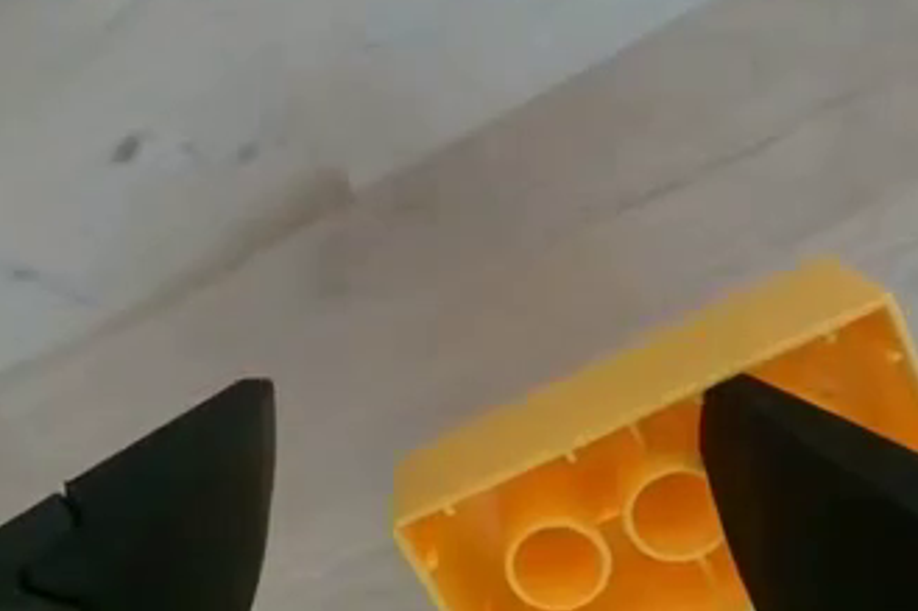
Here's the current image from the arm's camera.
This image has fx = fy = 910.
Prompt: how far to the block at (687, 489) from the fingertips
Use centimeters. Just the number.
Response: 2.7

